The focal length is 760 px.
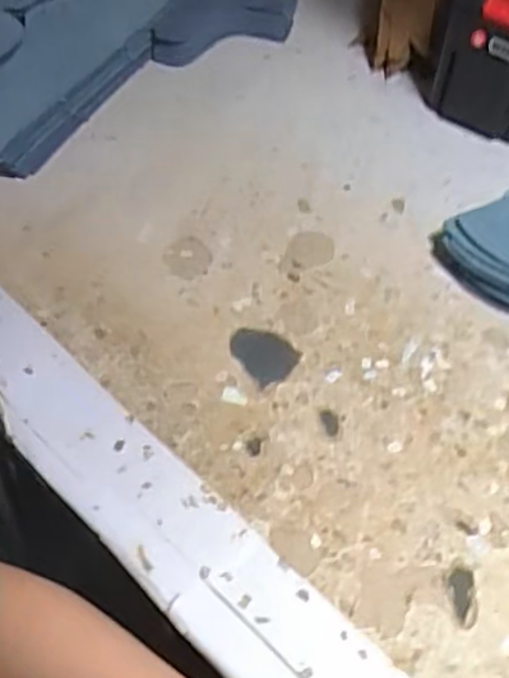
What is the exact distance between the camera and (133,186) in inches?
21.47

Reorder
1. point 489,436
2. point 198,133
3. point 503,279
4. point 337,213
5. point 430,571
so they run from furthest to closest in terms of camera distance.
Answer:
point 198,133, point 337,213, point 503,279, point 489,436, point 430,571

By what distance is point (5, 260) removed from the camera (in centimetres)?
49.7

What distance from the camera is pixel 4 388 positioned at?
430 mm

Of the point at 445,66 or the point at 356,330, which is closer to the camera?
the point at 356,330

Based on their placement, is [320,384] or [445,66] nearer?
[320,384]

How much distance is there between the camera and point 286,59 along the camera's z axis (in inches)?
24.98

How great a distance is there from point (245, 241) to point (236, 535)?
0.679 ft

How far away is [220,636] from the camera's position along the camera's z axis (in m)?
0.356

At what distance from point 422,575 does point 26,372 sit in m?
0.248

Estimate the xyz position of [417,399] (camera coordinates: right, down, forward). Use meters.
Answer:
(0.094, 0.036, 0.444)

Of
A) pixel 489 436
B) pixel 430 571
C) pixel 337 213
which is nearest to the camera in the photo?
pixel 430 571

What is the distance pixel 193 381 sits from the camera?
444mm

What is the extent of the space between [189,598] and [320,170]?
321 millimetres

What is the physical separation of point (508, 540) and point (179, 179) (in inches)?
12.78

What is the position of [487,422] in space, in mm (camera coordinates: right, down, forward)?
(132, 48, 435)

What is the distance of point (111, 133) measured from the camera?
58.3 cm

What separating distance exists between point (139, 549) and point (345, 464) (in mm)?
121

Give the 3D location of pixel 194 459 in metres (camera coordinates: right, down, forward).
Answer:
(-0.033, 0.067, 0.412)

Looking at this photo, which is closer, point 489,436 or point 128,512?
point 128,512

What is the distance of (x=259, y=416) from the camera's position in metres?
0.430

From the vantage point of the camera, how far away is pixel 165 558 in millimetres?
376

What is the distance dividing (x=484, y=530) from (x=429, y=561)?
3.5cm
